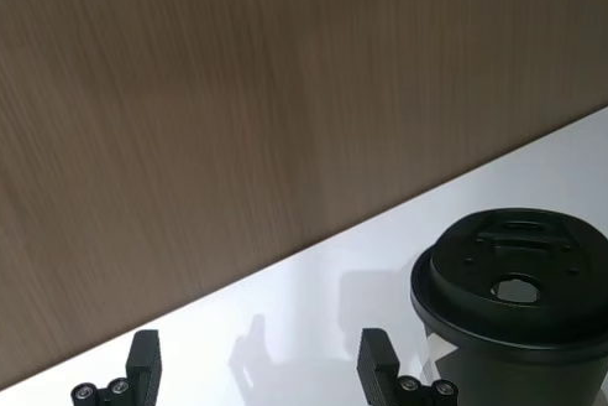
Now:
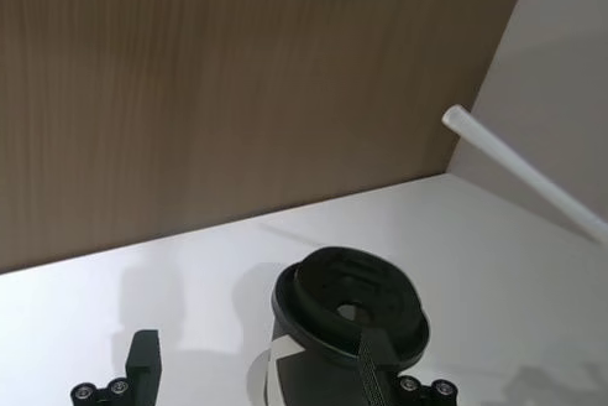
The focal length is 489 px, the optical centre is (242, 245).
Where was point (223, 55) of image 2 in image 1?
[318, 37]
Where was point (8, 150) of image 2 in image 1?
[134, 199]
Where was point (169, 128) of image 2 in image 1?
[284, 131]
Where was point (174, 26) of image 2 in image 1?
[257, 27]
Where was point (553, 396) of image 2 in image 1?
out of view
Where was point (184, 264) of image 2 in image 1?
[335, 267]
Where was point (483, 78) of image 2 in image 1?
out of view
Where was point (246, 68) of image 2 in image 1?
[350, 42]
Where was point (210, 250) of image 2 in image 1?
[362, 246]
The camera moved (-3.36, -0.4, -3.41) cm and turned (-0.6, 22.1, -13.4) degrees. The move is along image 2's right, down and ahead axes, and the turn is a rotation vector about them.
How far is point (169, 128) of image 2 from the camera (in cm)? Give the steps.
Match in image 1: (284, 131)
Lens distortion: small
With the camera's turn undone = (284, 131) rotated by (0.6, -22.1, 13.4) degrees = (120, 112)
Disparity in x = 120 - 169 = -49 px
Pixels from centre = 120 - 242 = -122 px
Depth = (focal length * move right - pixels from centre * move ahead) / disparity = (489 * (-3.36) - (-122) * (-3.41)) / (-49) = (-1643.04 - 416.02) / (-49) = -2059.06 / (-49) = 42.0 cm
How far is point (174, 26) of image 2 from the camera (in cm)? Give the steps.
Match in image 1: (257, 27)
Lens distortion: small
With the camera's turn undone = (257, 27) rotated by (0.6, -22.1, 13.4) degrees = (118, -2)
Disparity in x = 118 - 174 = -56 px
Pixels from centre = 118 - 242 = -124 px
Depth = (focal length * move right - pixels from centre * move ahead) / disparity = (489 * (-3.36) - (-124) * (-3.41)) / (-56) = (-1643.04 - 422.84) / (-56) = -2065.88 / (-56) = 36.9 cm
